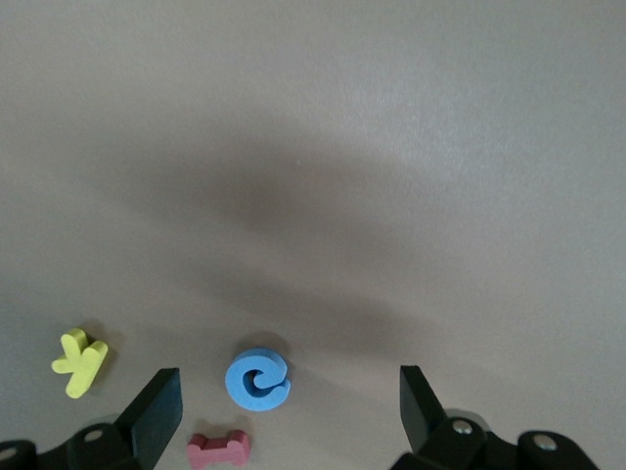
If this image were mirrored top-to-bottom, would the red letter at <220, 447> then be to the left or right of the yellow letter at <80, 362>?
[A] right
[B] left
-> [A]
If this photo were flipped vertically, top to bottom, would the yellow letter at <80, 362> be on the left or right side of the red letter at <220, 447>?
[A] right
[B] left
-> [B]
